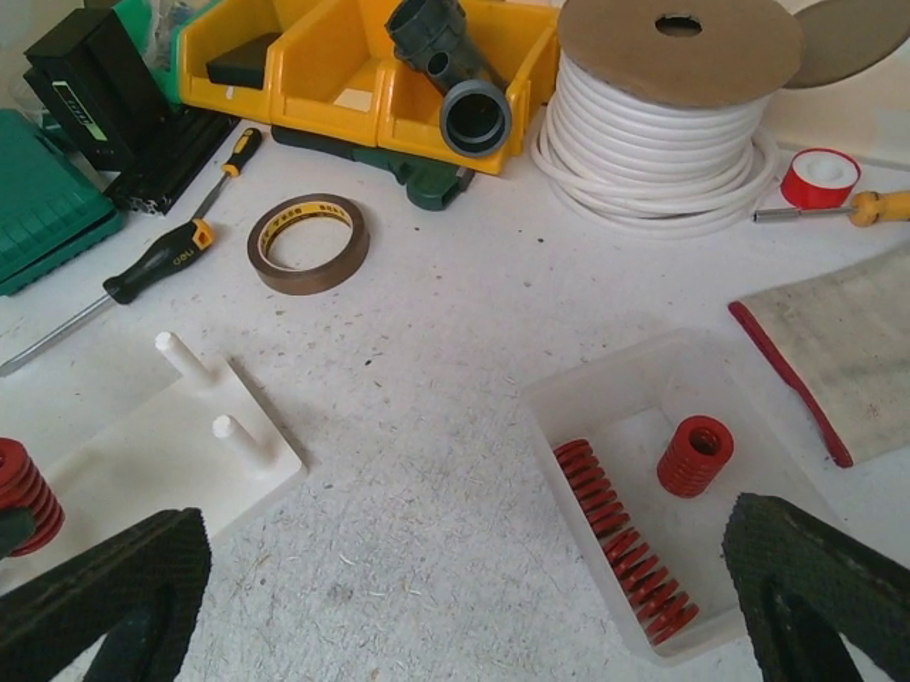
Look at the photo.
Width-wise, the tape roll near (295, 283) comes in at 10 centimeters.
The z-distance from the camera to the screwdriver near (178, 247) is 45 centimeters.
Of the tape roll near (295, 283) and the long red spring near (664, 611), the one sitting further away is the tape roll.
